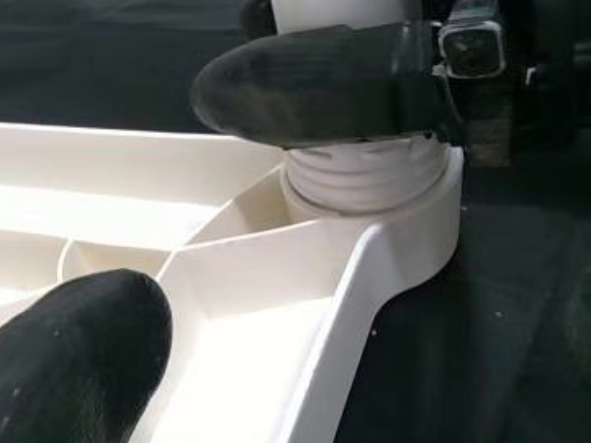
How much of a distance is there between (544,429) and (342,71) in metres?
0.096

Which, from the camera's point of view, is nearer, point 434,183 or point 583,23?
point 583,23

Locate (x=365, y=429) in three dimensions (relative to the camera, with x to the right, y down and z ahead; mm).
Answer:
(18, 52, 164)

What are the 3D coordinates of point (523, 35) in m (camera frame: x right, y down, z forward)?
(0.045, -0.037, 0.134)

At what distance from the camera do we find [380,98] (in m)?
0.132

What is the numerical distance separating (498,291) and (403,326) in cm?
2.9

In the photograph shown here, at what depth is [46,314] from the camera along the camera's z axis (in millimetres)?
77

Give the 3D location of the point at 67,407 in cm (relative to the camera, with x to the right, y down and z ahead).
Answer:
(-2.3, 1.9, 6.7)

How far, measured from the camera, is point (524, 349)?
0.563 ft

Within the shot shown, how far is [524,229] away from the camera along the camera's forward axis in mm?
202

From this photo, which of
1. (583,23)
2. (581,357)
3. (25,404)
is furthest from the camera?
(583,23)

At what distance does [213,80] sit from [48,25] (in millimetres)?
255

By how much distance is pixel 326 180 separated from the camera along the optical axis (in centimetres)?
16.6

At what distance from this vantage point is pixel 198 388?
6.66 inches

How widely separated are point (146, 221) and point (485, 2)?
127mm

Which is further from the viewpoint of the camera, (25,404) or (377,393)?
(377,393)

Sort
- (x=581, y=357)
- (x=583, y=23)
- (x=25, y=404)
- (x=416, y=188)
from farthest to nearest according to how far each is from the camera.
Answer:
(x=416, y=188)
(x=583, y=23)
(x=581, y=357)
(x=25, y=404)

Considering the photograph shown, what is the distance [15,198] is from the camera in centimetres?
23.6

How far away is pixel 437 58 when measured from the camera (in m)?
0.131

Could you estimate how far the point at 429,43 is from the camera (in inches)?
5.08

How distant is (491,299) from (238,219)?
0.245ft

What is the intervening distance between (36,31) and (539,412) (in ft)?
1.048

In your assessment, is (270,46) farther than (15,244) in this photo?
No
